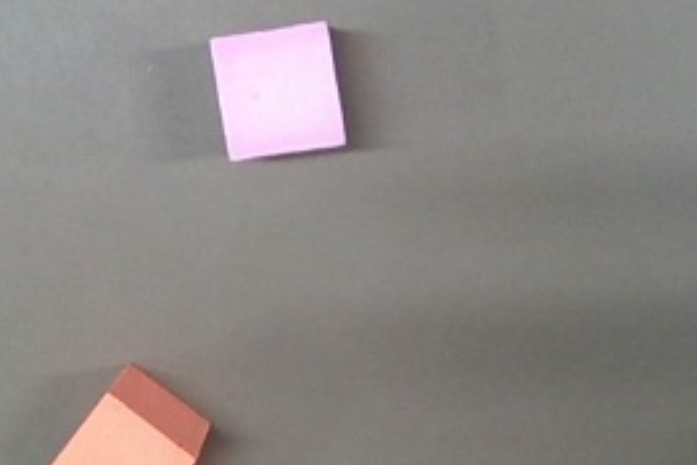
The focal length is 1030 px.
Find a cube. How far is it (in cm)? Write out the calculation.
Pixel: (275, 83)
Edges: (268, 29), (287, 152)
Size in the image = √((287 - 268)² + (152 - 29)²) = 124 px
Actual size ≈ 6.2 cm
Depth = focal length · actual size / size in the image = 1030 · 6.2 / 124 = 51.5 cm
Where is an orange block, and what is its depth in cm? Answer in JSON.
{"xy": [130, 453], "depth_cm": 54.2}
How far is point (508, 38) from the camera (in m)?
0.560
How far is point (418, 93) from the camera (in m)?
0.568
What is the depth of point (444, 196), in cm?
57.2
